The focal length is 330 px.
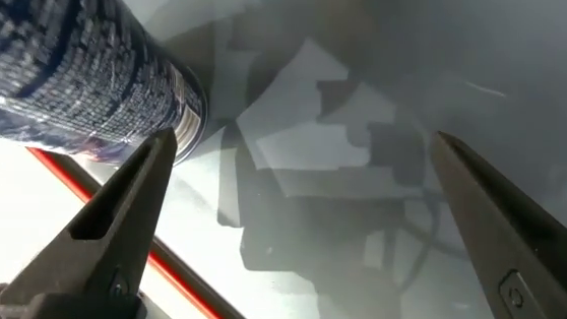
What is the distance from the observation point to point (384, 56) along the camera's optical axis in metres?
0.203

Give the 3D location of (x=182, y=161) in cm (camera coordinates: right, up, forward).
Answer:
(-5.8, -0.1, 19.2)

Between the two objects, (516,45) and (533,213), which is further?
(516,45)

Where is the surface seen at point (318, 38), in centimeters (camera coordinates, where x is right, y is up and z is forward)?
(2.2, 7.5, 20.4)

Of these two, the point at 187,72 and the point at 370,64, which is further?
the point at 370,64

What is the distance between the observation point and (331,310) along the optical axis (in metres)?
0.184

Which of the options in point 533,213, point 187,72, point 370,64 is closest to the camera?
point 533,213

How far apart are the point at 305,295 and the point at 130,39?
152mm

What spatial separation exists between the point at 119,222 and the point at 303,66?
5.93 inches

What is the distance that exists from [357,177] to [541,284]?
12.4cm

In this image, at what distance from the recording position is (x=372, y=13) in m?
0.207

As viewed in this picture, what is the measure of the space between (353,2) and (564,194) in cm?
16.9

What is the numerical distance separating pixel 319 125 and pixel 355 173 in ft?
0.114

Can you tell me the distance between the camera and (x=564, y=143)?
197mm

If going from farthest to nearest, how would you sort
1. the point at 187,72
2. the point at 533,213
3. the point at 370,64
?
1. the point at 370,64
2. the point at 187,72
3. the point at 533,213

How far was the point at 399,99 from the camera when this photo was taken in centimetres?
19.9

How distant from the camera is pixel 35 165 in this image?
7.58 inches

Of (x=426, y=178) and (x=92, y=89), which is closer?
(x=92, y=89)

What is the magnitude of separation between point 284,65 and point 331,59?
30 millimetres

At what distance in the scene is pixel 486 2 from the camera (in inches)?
8.24

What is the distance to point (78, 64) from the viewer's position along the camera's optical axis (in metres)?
0.077

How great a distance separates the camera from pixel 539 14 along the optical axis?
20.9 centimetres

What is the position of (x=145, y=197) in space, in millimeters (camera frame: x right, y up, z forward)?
(-39, -11, 94)
